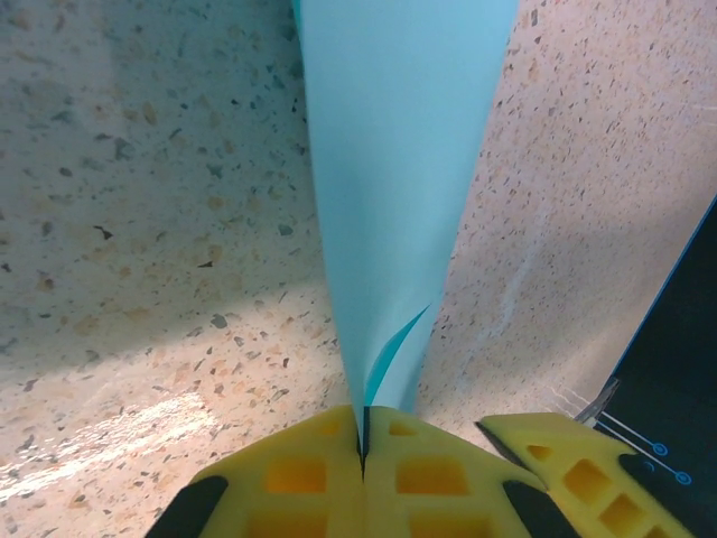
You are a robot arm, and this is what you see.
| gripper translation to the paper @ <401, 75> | 0.3 in right; 2.6 in up; 1.9 in forward |
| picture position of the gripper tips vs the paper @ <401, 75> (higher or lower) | lower |
